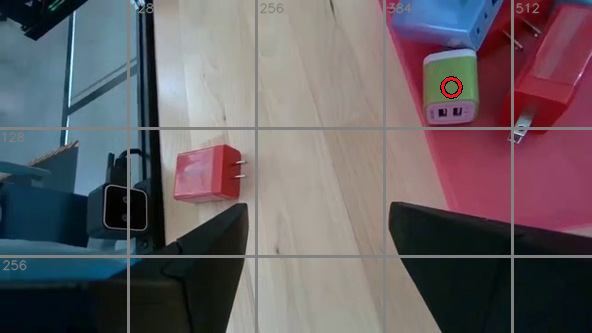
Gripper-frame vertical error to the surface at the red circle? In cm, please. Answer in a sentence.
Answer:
To line the gripper up with the surface at the red circle in its own frame, it must move 3.6 cm up.
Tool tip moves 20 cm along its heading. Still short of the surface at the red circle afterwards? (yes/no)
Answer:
no
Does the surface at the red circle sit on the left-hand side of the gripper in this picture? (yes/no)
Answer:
no
